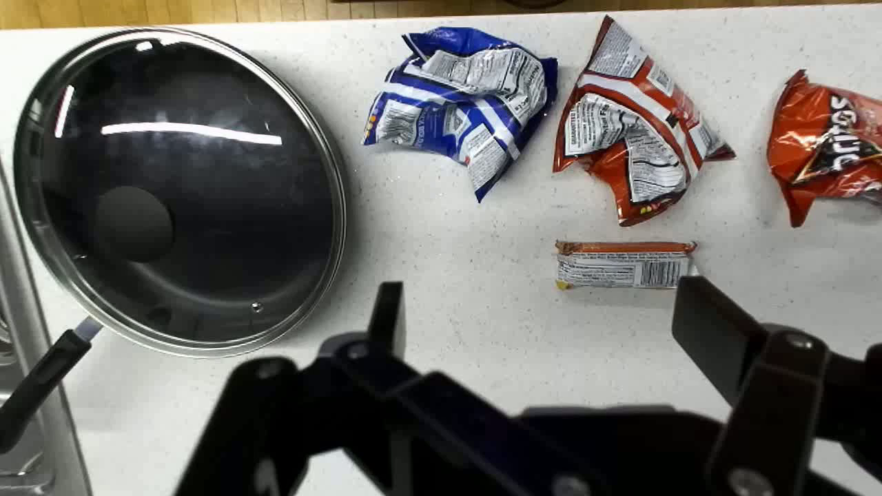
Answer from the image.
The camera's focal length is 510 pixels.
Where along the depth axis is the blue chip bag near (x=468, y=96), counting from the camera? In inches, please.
15.5in
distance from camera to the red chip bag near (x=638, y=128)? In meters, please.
0.390m
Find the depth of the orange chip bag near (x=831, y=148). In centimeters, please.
38.7cm
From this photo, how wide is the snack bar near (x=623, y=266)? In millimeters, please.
40mm
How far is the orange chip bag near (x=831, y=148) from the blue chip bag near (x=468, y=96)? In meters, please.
0.280m
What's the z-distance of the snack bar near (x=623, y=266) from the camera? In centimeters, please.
44.2cm
